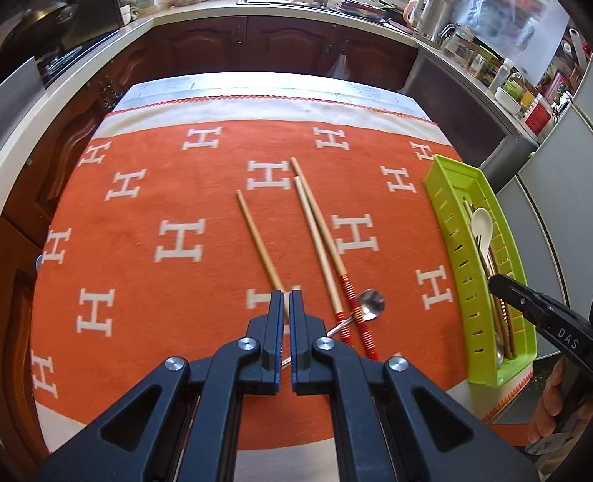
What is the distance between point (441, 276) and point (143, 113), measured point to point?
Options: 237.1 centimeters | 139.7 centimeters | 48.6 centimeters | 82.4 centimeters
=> 48.6 centimeters
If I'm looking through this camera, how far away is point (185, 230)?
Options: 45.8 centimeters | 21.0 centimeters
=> 21.0 centimeters
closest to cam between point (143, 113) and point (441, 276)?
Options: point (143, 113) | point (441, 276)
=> point (441, 276)
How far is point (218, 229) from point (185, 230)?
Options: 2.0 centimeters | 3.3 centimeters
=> 3.3 centimeters
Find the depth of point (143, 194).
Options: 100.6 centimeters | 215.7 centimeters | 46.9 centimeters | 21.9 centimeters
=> 21.9 centimeters
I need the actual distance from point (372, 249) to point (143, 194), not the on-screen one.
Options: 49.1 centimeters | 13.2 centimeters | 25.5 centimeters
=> 25.5 centimeters
